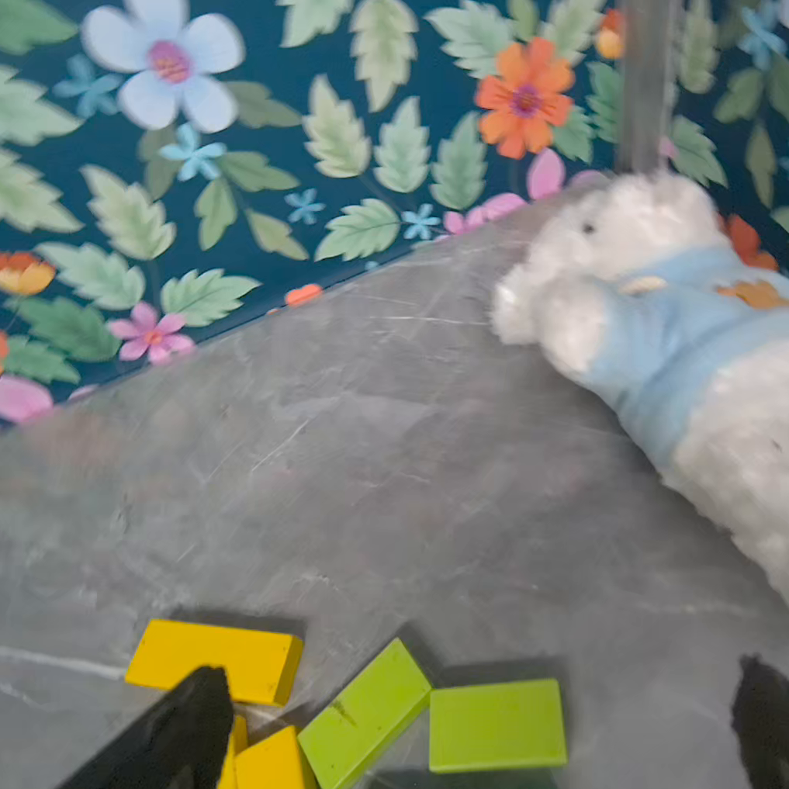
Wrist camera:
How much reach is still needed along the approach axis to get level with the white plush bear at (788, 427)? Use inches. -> approximately 4.1 inches
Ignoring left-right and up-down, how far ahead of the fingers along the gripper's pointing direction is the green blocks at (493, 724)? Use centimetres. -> approximately 8.7 centimetres
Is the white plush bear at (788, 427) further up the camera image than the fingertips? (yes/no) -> yes
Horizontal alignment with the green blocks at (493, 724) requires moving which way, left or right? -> right
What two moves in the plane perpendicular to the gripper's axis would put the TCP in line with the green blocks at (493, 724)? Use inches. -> right by 0.5 inches and down by 5.4 inches
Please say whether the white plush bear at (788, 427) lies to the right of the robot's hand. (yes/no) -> yes
